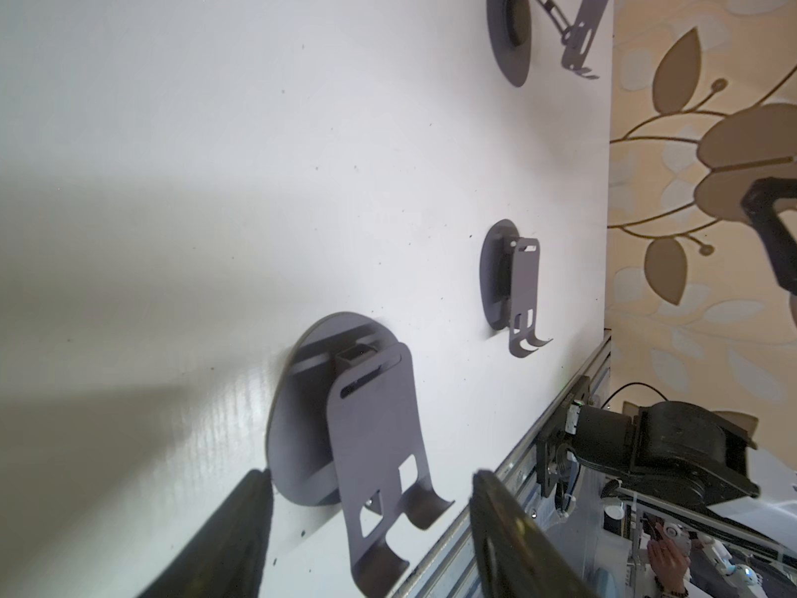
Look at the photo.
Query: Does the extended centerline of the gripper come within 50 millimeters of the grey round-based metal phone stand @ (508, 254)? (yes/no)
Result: No.
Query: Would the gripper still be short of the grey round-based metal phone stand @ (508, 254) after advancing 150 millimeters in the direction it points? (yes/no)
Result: Yes.
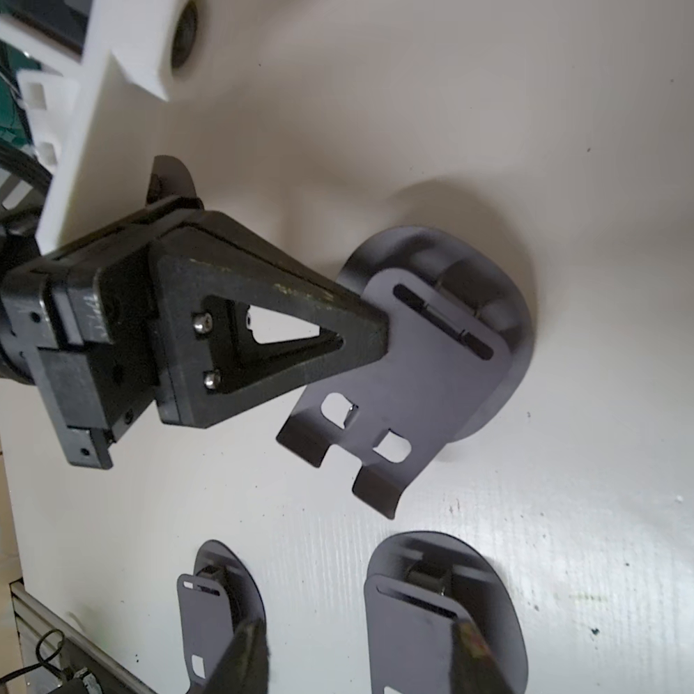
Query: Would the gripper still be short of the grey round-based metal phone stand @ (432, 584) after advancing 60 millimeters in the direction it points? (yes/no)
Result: Yes.
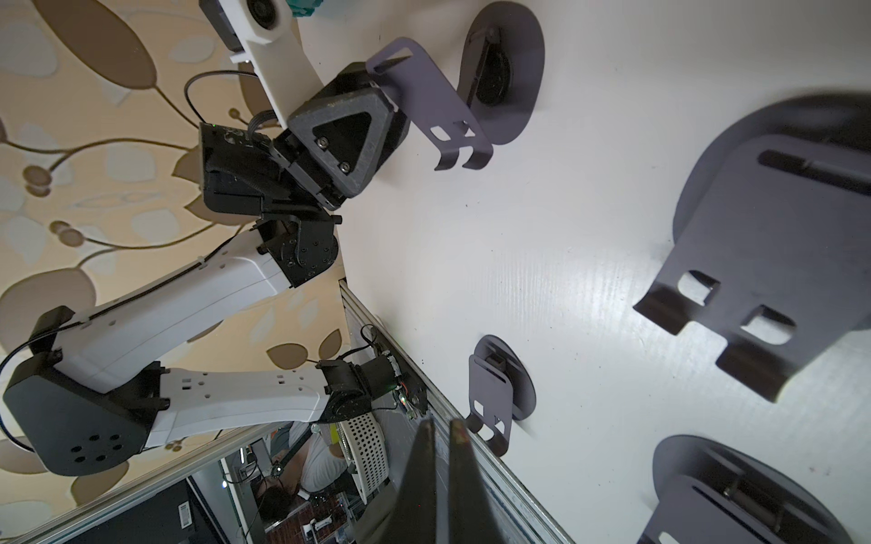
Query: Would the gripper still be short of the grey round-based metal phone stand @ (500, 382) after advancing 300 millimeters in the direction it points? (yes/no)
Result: No.
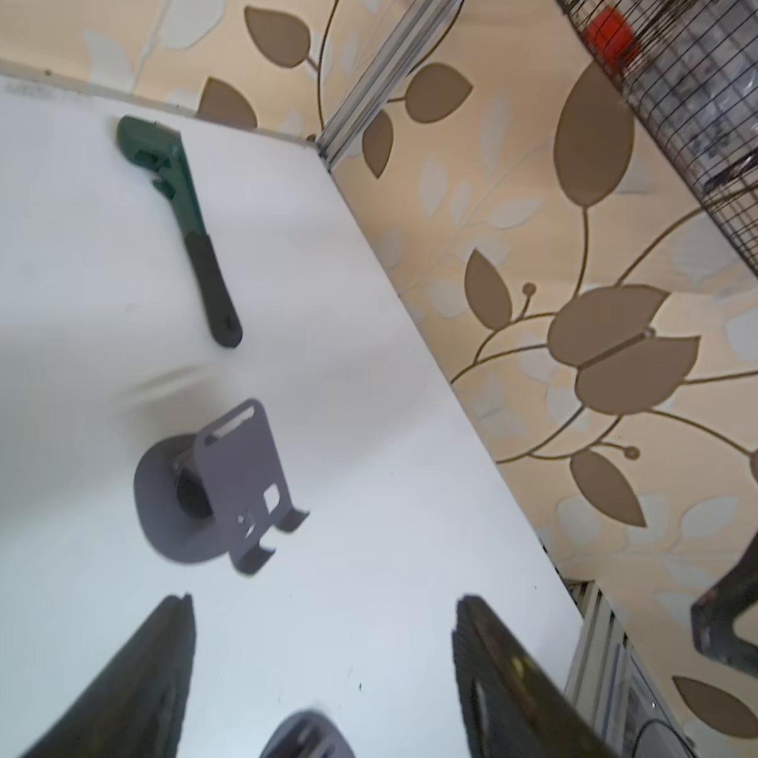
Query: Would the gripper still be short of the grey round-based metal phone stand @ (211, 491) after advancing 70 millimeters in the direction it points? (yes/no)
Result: Yes.
